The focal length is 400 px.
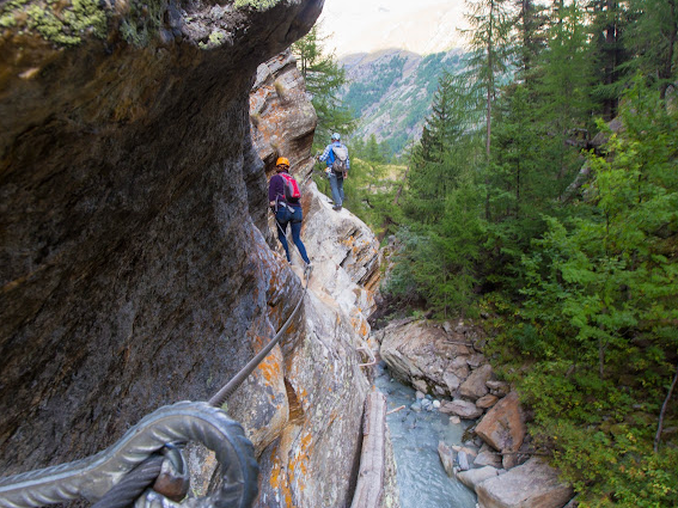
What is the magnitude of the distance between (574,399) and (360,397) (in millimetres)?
7878

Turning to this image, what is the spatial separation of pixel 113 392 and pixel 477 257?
1641cm

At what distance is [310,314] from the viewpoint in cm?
679

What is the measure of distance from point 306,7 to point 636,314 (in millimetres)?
11733

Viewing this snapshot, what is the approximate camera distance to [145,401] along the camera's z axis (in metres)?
2.79

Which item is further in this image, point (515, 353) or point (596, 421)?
point (515, 353)

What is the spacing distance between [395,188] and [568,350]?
16402 millimetres

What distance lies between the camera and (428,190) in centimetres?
2092

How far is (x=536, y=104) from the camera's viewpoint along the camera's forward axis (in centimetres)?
1693

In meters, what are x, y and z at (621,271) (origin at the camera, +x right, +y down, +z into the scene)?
(6.66, 0.42, 9.84)

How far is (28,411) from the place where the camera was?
1946 mm

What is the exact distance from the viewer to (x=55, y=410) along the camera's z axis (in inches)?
82.4

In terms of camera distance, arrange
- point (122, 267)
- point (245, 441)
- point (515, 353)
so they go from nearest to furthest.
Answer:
point (245, 441), point (122, 267), point (515, 353)

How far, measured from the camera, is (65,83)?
130 cm

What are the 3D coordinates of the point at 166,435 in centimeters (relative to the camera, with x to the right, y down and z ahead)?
(-51, 54, 117)

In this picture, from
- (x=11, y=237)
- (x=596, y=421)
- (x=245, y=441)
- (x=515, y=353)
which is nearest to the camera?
(x=245, y=441)

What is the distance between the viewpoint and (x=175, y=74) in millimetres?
1991

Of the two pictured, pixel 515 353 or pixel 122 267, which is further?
pixel 515 353

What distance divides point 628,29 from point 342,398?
20.6m

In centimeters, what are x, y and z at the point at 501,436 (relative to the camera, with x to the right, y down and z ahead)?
(498, 564, 1265)

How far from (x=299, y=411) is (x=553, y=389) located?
1022 cm

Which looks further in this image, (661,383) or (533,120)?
(533,120)

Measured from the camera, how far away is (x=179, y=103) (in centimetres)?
233
